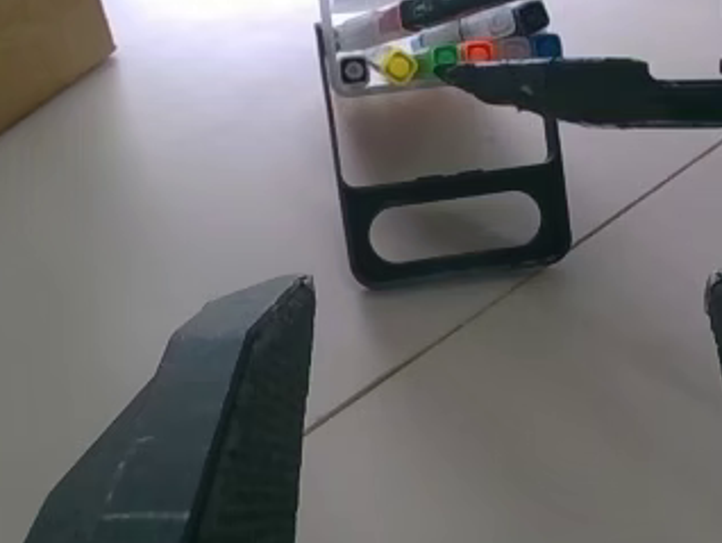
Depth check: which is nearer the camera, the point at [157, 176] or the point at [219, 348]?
the point at [219, 348]

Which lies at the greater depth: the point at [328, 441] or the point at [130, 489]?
the point at [328, 441]

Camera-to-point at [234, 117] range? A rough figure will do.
41 cm

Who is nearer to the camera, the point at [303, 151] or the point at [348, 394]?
the point at [348, 394]

